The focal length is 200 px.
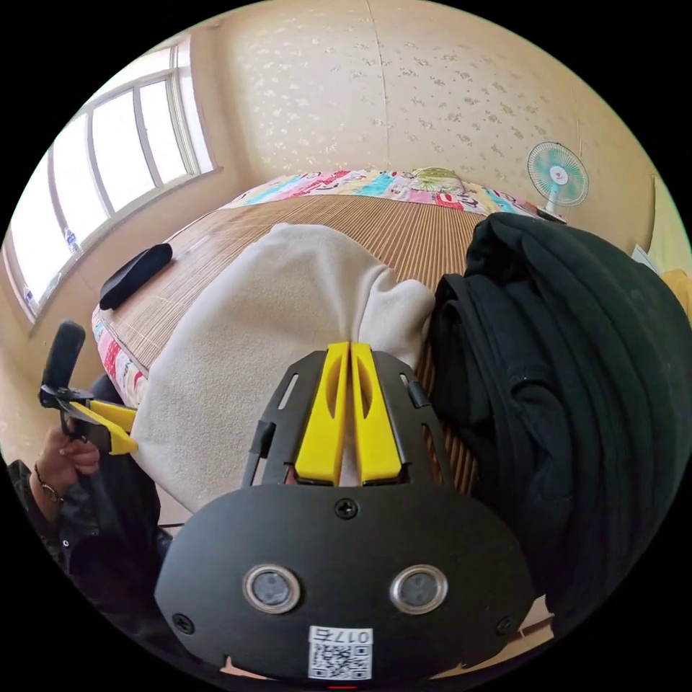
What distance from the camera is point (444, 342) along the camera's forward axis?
0.822 ft

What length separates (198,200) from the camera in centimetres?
129.9

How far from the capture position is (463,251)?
46.4 centimetres

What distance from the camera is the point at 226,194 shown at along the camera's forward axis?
4.938 feet

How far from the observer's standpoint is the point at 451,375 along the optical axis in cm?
22.8

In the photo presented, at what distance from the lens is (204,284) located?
451mm
